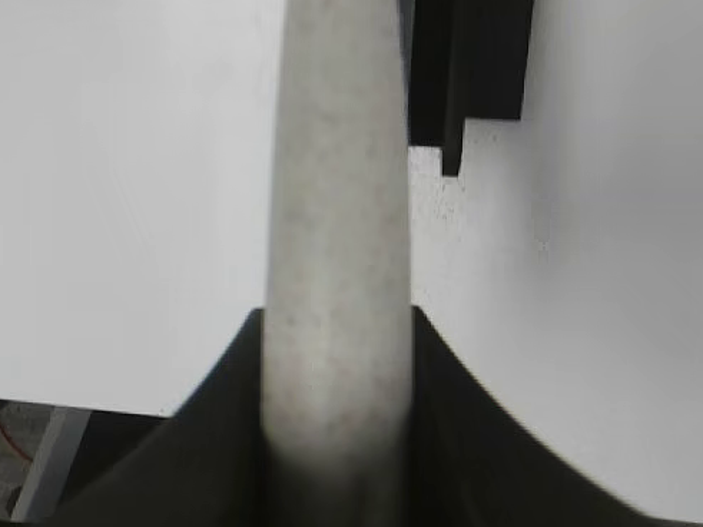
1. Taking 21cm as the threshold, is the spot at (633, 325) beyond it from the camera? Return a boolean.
true
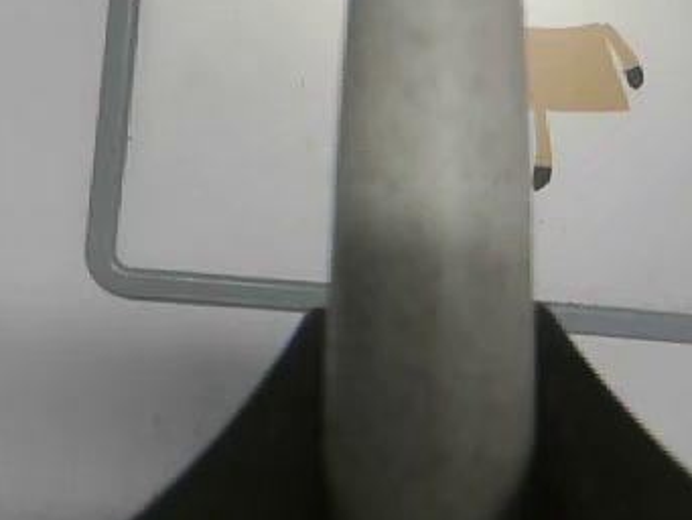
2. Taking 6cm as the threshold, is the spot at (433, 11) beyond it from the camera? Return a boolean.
true
